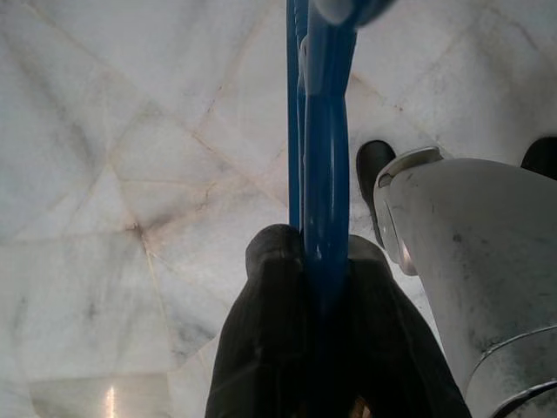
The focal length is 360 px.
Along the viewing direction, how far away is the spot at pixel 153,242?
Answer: ~70.3 centimeters.
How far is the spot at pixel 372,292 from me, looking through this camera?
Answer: ~6.7 centimeters.
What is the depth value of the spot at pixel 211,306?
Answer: ~70.8 centimeters.
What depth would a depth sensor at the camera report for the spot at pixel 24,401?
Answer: ~84.8 centimeters.
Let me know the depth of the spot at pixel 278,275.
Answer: ~7.1 centimeters.
